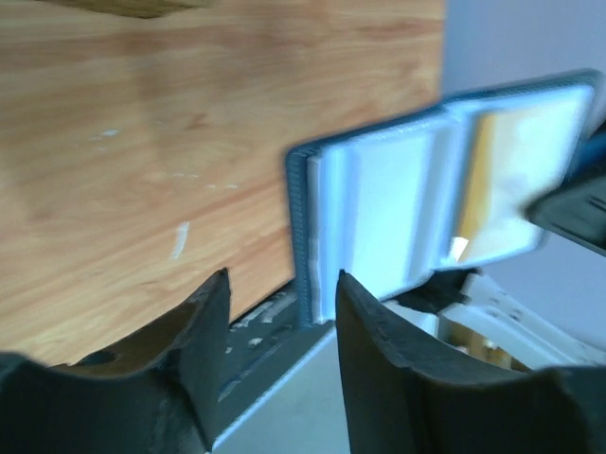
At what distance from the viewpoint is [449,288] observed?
51.1cm

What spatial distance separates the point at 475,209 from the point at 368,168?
2.75 inches

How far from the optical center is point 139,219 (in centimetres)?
31.2

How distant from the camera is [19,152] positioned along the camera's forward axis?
0.24 metres

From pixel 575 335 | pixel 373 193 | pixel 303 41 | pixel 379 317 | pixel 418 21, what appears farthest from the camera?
pixel 575 335

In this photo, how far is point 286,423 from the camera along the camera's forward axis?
54.8 cm

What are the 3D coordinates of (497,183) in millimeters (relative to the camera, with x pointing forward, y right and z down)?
(206, 96, -22)

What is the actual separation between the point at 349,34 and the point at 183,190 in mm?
278

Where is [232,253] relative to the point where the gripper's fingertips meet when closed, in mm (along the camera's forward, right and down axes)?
(250, -62, 8)

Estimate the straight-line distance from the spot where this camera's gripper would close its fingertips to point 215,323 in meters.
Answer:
0.05

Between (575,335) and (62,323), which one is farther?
(575,335)

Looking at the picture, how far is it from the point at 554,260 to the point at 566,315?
11.4cm

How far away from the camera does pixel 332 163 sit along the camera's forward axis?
0.557 ft

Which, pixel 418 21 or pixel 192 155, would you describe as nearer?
pixel 192 155

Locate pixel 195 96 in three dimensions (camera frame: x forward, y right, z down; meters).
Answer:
(0.327, -0.087, -0.106)

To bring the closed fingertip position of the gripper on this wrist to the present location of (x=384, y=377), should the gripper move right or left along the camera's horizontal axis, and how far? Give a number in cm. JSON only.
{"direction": "right", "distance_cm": 2.1}

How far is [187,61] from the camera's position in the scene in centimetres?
31.4

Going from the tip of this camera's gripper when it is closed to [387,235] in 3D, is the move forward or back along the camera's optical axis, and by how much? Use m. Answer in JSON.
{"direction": "forward", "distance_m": 0.052}

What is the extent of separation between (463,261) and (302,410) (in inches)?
16.98

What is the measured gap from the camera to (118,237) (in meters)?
0.30

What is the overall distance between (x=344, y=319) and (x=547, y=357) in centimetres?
48.1

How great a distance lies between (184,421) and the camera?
2.73 inches

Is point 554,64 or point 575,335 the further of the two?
point 575,335

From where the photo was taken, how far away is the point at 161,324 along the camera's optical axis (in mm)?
92

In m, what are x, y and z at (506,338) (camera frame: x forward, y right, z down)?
(0.500, 0.245, 0.135)

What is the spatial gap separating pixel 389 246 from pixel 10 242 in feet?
0.74

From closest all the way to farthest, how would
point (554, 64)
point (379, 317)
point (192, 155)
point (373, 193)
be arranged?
point (379, 317), point (373, 193), point (192, 155), point (554, 64)
